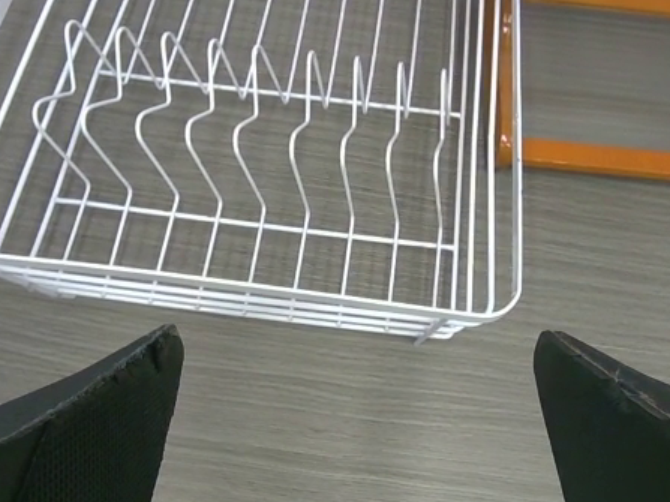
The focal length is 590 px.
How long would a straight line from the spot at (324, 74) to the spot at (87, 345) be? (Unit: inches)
~10.4 in
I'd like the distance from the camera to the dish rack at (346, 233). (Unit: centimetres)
~41.7 cm
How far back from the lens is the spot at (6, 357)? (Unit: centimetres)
~38.1 cm
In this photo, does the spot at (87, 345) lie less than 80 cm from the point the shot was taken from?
Yep
